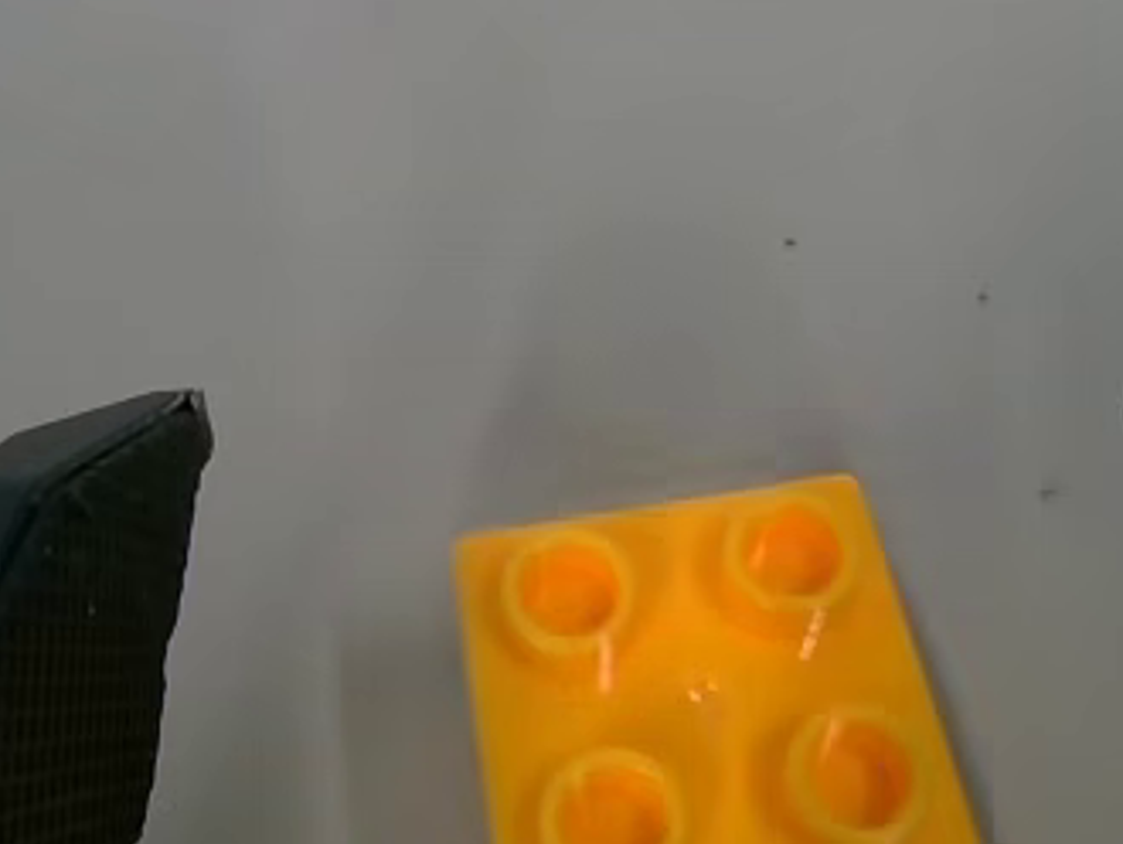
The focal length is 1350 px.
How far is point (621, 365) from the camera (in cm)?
16.7
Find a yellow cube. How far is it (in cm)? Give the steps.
Pixel: (719, 743)
Opposite edges: (481, 797), (941, 719)
Size in pixels = sqrt((941 - 481)^2 + (797 - 719)^2) = 467 px
True size: about 3.9 cm
Distance = focal length * true size / size in pixels = 1350 * 3.9 / 467 = 11.3 cm
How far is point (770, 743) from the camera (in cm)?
11.0
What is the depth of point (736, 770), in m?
0.109
